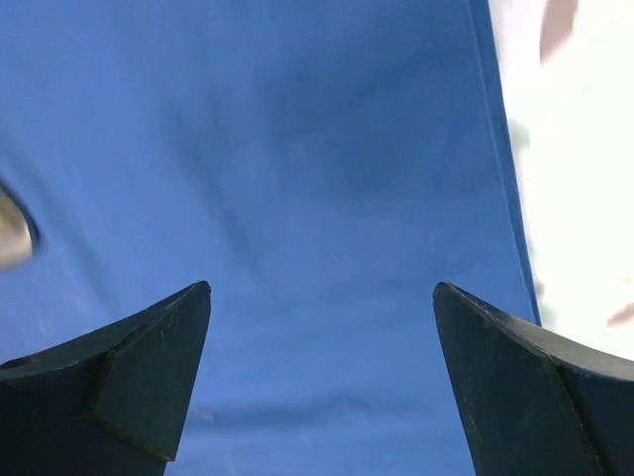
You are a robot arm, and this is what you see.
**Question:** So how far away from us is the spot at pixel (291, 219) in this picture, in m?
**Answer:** Roughly 0.205 metres

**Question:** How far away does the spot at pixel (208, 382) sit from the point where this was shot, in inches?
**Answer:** Roughly 11.8 inches

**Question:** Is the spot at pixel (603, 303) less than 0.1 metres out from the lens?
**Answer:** No

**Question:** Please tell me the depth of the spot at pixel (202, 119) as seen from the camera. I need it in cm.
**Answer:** Roughly 17.9 centimetres

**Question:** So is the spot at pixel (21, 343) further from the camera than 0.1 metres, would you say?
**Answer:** Yes

